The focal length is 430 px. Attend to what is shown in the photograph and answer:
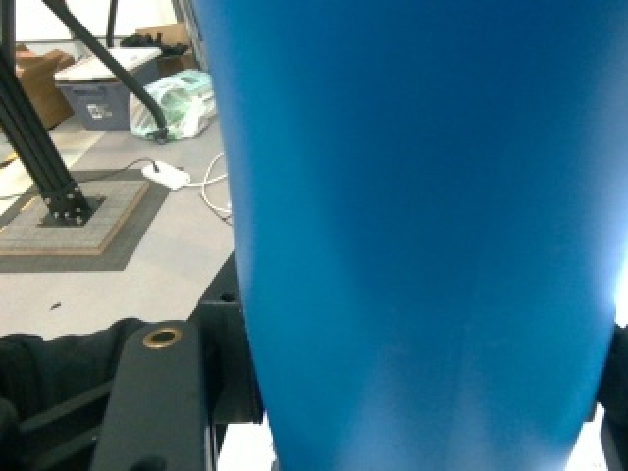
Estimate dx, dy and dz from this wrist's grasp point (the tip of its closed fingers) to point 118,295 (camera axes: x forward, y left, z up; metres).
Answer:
(1.288, 0.631, -0.183)

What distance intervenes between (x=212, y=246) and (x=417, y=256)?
154.9cm

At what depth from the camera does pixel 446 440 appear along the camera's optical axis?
59 mm

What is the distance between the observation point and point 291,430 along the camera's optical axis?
0.070 metres

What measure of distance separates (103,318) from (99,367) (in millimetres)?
1018

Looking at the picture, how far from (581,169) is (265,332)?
0.148 feet

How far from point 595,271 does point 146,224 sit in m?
1.780

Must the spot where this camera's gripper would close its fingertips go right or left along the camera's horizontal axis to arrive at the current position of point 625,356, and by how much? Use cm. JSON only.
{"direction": "right", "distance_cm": 3.5}

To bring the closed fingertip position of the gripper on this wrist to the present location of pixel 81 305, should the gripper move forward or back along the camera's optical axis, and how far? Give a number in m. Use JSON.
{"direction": "forward", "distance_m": 1.273}

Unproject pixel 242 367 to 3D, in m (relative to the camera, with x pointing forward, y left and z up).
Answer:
(0.081, 0.013, -0.025)

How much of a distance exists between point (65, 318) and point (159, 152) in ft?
3.546

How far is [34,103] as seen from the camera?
2651 millimetres

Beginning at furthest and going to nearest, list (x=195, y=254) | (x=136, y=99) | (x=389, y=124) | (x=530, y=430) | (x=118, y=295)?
1. (x=136, y=99)
2. (x=195, y=254)
3. (x=118, y=295)
4. (x=530, y=430)
5. (x=389, y=124)

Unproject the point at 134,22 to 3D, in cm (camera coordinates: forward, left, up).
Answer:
(359.7, 145.8, 174.4)

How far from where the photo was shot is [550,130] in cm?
3.7

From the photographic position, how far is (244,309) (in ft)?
0.220

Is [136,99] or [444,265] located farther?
[136,99]

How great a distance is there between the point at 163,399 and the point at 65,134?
2.870 metres

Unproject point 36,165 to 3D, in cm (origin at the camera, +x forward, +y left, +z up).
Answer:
(167.2, 103.1, 26.1)

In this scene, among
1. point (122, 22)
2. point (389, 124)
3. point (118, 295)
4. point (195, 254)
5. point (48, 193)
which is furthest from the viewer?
point (122, 22)

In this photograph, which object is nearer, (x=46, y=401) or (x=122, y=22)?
(x=46, y=401)

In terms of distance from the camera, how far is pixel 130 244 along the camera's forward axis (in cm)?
160.7

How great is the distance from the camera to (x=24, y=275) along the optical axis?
154.0cm

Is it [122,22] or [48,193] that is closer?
[48,193]

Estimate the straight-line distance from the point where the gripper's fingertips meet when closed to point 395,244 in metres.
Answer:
0.067

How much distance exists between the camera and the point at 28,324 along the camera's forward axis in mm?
1351

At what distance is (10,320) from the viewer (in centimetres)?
137.4
